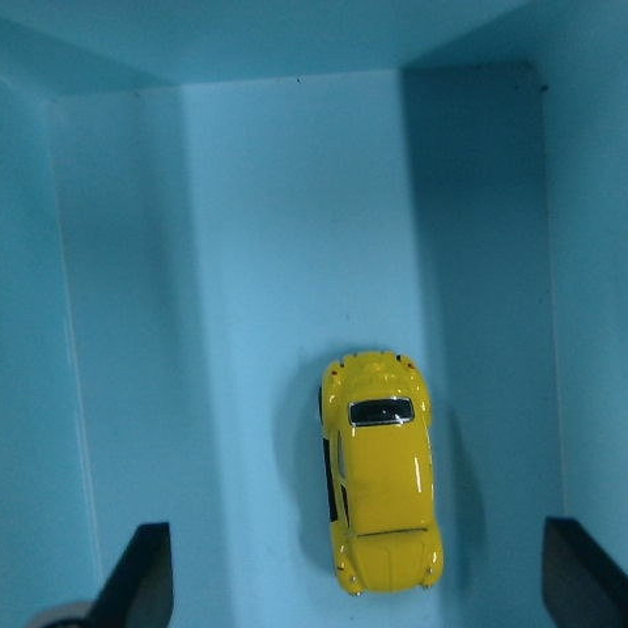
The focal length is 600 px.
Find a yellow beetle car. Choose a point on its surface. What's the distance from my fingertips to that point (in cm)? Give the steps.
Where the fingertips would meet: at (355, 537), depth: about 16.0 cm
Yellow beetle car: at (374, 411), depth: about 23.6 cm
Ahead = object depth - fingertip depth = 23.6 - 16.0 = 7.6 cm
Right of the fingertips: about 1.3 cm
Down from the fingertips: about -2.0 cm
Total distance = sqrt(ahead^2 + right^2 + down^2) = sqrt(7.6^2 + 1.3^2 + (-2.0)^2) = 8.0 cm
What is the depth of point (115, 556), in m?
0.276
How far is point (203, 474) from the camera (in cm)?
27.5
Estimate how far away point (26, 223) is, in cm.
24.1
